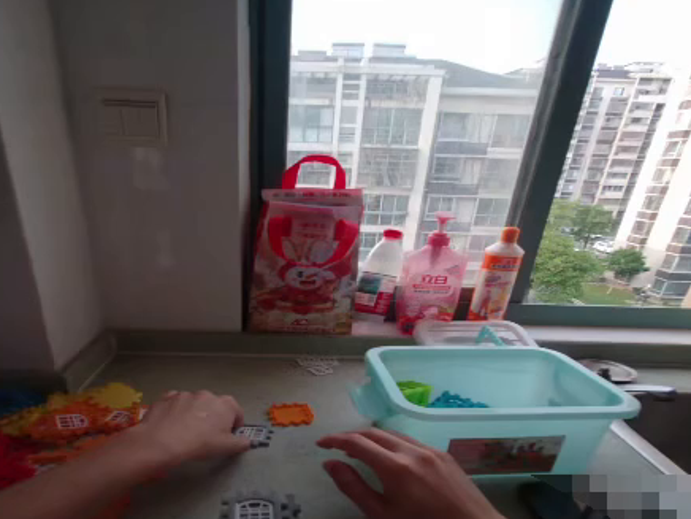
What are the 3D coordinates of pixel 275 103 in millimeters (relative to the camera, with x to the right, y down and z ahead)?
(-107, -295, 770)

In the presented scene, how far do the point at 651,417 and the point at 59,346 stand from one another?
0.90 m

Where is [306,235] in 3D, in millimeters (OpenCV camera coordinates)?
(-59, -41, 703)

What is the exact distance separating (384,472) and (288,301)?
432 mm

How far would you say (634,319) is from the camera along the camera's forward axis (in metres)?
0.96

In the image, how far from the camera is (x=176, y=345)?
750mm

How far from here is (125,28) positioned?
0.85m

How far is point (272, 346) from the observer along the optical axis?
776 mm

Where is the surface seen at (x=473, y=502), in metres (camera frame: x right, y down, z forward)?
(0.095, 0.238, 0.341)

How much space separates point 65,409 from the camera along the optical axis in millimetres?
525

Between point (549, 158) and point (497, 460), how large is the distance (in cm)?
61.8

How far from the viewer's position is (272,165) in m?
0.80

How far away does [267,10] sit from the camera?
72.9cm

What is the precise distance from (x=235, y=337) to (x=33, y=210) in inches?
14.69

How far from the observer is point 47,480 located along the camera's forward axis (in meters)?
0.29

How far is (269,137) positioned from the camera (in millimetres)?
782
